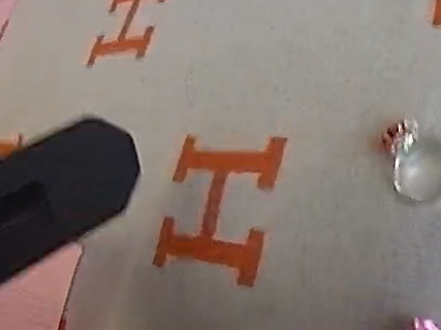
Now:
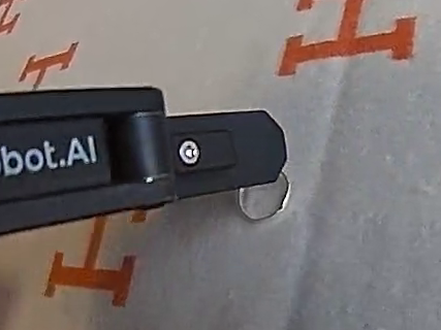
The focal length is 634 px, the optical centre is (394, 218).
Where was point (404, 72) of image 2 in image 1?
out of view
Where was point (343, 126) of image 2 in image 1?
out of view
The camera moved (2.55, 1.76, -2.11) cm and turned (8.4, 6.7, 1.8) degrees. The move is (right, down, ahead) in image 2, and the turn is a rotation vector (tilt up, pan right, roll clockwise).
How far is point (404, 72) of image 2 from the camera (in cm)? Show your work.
Match in image 1: out of view, so can't triangulate
Depth by eye ~ 17.5 cm
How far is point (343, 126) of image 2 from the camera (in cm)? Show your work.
Match in image 1: out of view, so can't triangulate
Depth by eye ~ 17.4 cm
